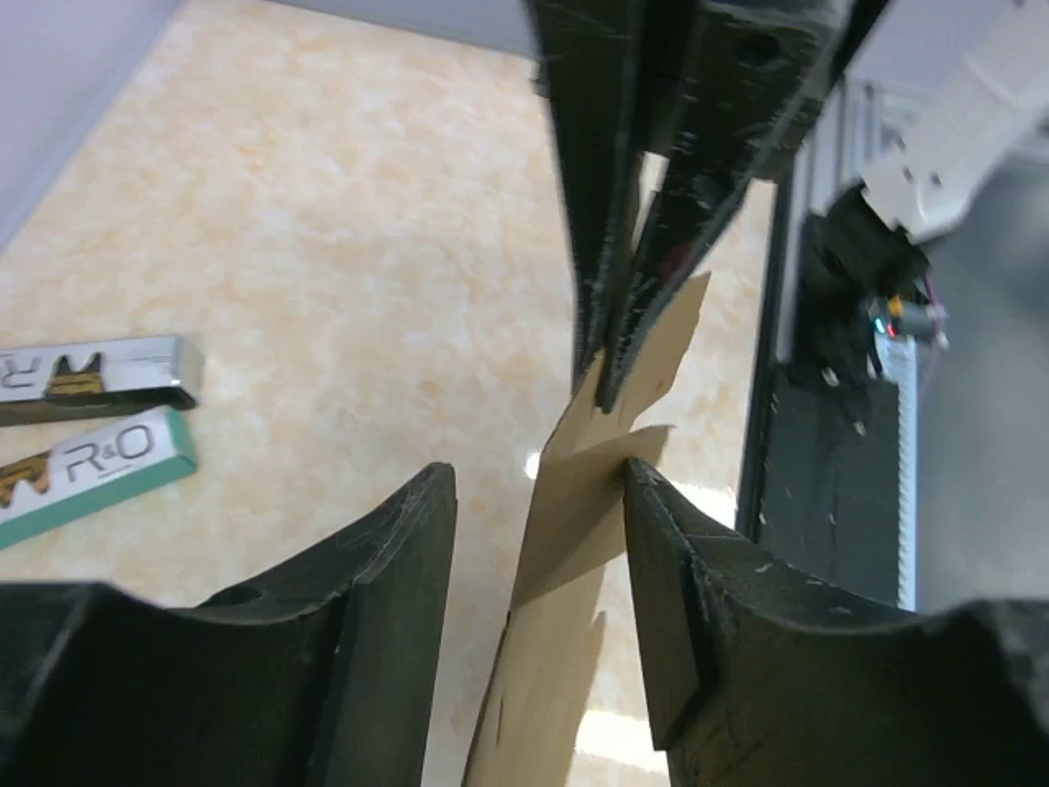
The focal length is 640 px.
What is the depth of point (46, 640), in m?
0.033
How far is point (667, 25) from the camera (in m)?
0.116
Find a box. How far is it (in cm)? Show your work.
Location: (136, 454)
Opposite edges: (75, 438), (102, 507)
Size in pixels = √((102 - 75)² + (507 - 438)²) = 74 px
Real size ≈ 5.6 cm
Distance from the camera = focal length · real size / size in pixels = 640 · 5.6 / 74 = 48.4 cm
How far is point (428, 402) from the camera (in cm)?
55.4
